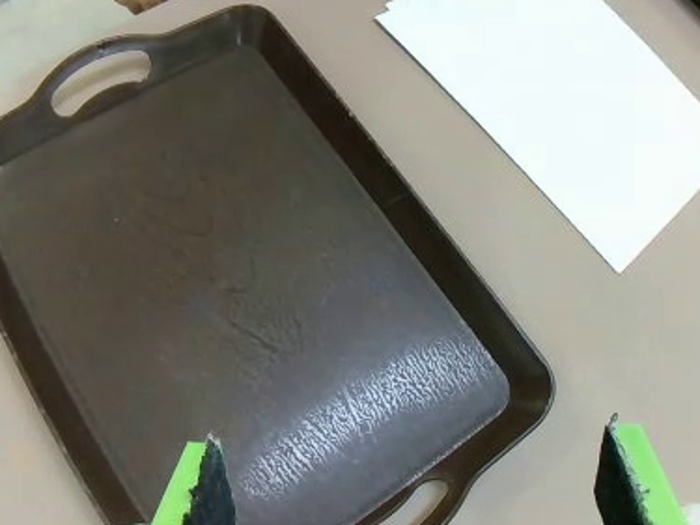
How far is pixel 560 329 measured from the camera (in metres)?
0.475

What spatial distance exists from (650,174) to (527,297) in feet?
0.572

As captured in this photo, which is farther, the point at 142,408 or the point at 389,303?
the point at 389,303

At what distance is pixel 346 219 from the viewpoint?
0.479 m

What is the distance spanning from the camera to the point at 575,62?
575 millimetres

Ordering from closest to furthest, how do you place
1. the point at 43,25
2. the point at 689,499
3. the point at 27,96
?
1. the point at 689,499
2. the point at 27,96
3. the point at 43,25

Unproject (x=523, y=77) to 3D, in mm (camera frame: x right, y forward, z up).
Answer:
(150, 557, 160)

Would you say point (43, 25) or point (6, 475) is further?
point (43, 25)

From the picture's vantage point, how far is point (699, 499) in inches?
17.23

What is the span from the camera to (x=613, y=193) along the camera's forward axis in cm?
52.6

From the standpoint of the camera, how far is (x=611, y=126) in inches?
21.73

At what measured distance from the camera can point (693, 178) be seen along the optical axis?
545 millimetres

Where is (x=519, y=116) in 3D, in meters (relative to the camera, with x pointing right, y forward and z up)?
(0.141, 0.541, 0.121)

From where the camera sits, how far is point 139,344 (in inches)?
16.83

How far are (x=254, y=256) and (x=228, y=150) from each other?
8.6 cm

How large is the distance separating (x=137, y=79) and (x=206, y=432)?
10.83 inches

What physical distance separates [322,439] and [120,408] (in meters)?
0.131

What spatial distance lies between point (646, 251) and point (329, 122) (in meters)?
0.273

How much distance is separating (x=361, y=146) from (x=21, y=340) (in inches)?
10.71

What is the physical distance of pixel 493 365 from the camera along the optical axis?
1.486ft

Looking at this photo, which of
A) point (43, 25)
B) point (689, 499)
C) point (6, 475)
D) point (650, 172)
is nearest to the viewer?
point (6, 475)

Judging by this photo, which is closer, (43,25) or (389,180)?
(389,180)

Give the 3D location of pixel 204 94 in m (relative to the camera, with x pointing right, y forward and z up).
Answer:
(-0.113, 0.503, 0.129)
